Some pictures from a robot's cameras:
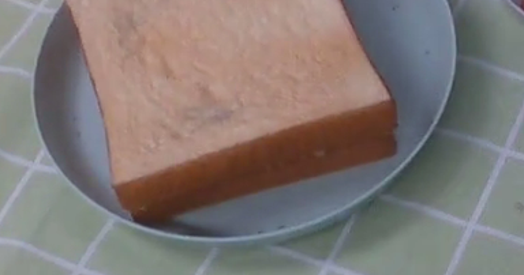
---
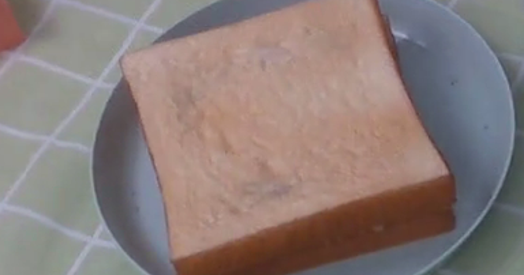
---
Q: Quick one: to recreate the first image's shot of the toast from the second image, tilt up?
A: no
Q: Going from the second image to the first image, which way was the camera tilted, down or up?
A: down
